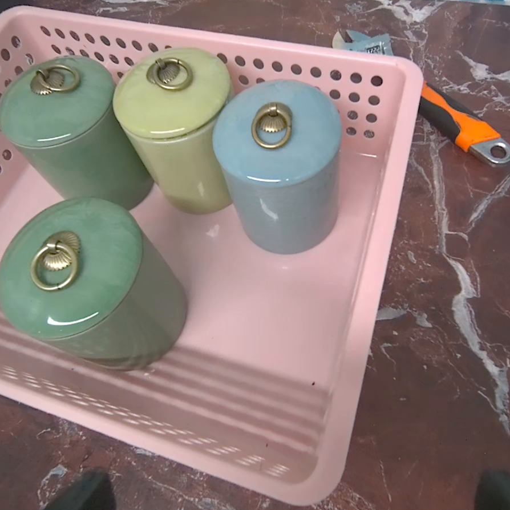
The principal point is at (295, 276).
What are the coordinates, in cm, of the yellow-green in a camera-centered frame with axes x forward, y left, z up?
[24.1, 7.3, 8.9]
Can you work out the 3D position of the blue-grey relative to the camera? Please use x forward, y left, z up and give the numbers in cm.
[22.0, 0.7, 5.6]
